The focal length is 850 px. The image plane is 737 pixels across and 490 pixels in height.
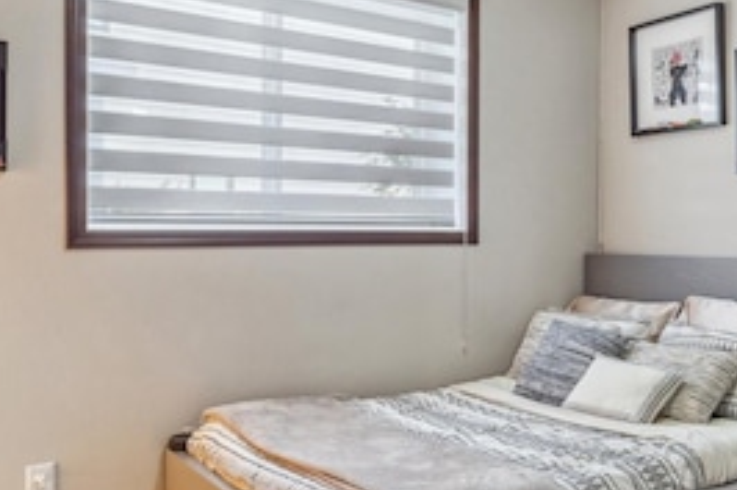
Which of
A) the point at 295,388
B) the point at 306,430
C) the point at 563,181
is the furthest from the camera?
the point at 563,181

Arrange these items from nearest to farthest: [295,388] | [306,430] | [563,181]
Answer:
1. [306,430]
2. [295,388]
3. [563,181]

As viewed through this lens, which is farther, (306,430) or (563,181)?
(563,181)

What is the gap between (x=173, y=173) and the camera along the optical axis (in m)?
3.23

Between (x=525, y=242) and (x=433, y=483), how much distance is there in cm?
199

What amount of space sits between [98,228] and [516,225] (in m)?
1.79

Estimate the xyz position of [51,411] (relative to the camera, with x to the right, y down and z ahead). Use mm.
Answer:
(-987, 529, 3030)

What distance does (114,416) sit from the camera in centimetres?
312

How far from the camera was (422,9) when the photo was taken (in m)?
3.70

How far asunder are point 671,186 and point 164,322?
224 centimetres

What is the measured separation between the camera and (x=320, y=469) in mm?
2328

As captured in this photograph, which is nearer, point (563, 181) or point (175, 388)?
point (175, 388)

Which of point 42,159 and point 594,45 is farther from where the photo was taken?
point 594,45

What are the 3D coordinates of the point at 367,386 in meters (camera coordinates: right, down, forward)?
(0.02, 0.57, 3.56)

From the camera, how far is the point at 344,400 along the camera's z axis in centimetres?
338

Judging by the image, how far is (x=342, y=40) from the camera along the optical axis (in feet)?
11.6

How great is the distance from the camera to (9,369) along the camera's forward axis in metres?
2.98

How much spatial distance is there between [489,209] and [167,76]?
1.47 metres

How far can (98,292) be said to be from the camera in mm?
3091

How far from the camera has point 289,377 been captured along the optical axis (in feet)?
11.2

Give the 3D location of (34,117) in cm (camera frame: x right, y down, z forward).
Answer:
(-104, -42, 299)

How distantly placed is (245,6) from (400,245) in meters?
1.12

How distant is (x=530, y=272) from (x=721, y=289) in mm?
917
